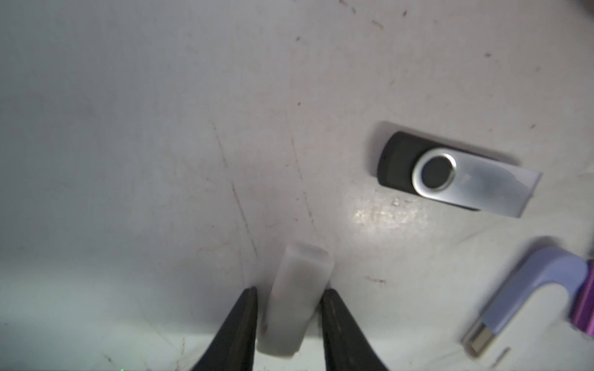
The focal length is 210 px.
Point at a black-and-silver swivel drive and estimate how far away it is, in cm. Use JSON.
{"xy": [450, 172], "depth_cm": 7.1}
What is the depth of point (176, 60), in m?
0.072
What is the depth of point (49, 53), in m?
0.071
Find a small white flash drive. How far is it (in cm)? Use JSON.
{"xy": [302, 289], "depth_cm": 9.0}
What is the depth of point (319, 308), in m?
0.095
